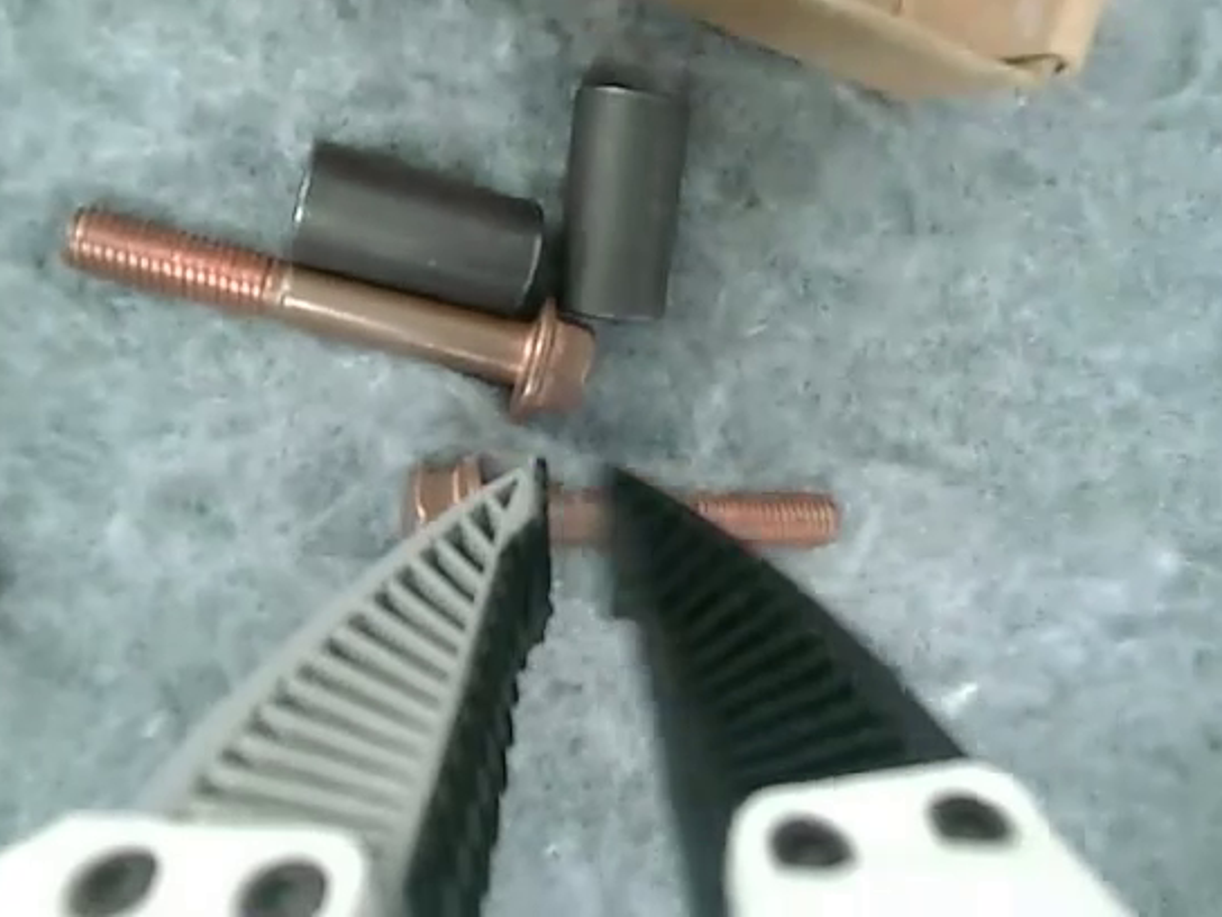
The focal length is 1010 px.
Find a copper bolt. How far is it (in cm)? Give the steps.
Location: (542, 356)
Edge pixels: (70, 263), (587, 370)
Span in pixels = sqrt((587 - 70)^2 + (370 - 263)^2) = 528 px
Actual span ≈ 7.3 cm
Distance from the camera = focal length * actual span / span in pixels = 1010 * 7.3 / 528 = 14.0 cm
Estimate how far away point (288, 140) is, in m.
0.147
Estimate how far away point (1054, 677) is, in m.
0.181
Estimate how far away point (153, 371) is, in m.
0.147
